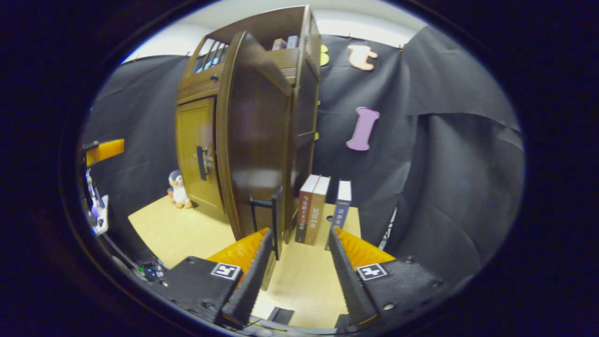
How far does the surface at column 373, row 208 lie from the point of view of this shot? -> Roughly 93.2 cm
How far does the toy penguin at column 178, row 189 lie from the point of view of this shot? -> Roughly 61.1 cm
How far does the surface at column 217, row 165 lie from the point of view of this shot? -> Roughly 48.1 cm
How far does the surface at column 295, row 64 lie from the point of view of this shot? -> Roughly 29.2 cm
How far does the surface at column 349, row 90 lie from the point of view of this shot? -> Roughly 73.2 cm
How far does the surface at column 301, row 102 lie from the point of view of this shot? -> Roughly 38.3 cm
